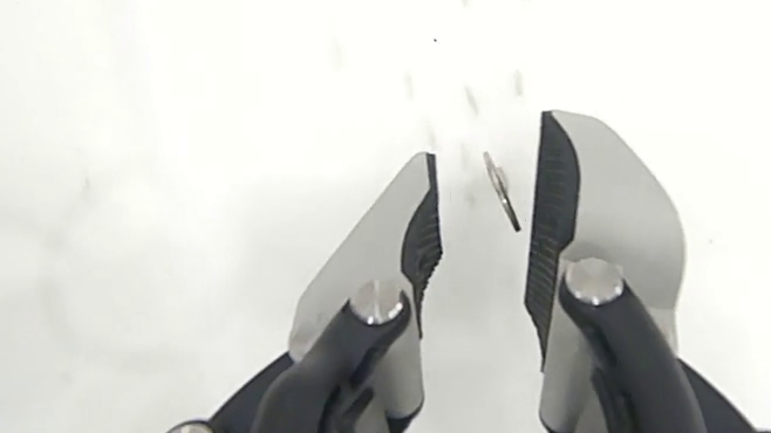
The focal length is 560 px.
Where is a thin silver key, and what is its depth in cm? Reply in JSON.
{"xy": [499, 190], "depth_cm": 15.1}
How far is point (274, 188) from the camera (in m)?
0.15
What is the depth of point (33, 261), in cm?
15.8
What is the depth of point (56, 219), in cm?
15.8
